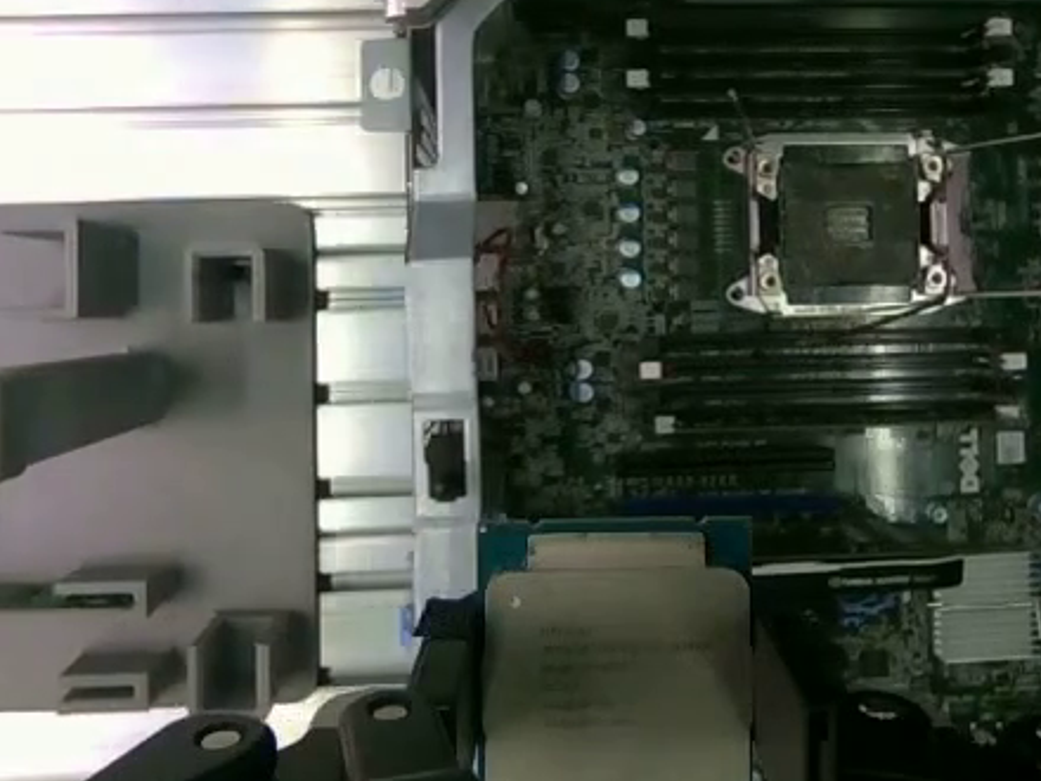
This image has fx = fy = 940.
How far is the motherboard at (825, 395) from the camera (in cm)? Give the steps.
True span ≈ 25.0 cm
Endpoints: (824, 23), (827, 629)
Span in pixels = √((827 − 824)² + (629 − 23)²) = 606 px
Depth = focal length × true span ÷ span in pixels = 940 × 25.0 ÷ 606 = 38.8 cm
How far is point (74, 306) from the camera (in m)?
0.347
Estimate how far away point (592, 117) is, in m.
0.385
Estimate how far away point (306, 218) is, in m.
0.392
